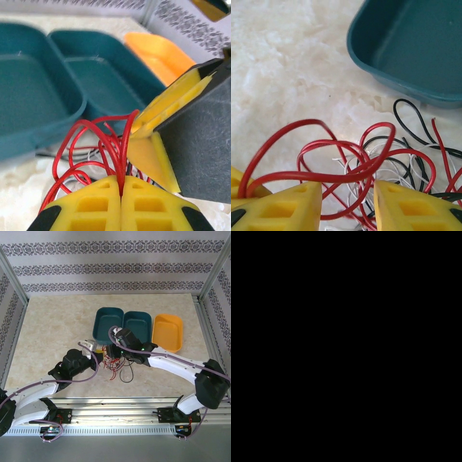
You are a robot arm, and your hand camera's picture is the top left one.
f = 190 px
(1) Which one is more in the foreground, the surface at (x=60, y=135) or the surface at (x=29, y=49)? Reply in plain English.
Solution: Of the surface at (x=60, y=135) and the surface at (x=29, y=49), the shallower in depth is the surface at (x=60, y=135).
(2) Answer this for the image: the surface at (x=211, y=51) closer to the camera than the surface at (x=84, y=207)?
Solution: nope
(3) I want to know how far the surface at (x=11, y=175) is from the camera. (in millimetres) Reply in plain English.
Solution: In camera coordinates, the surface at (x=11, y=175) has a depth of 229 mm.
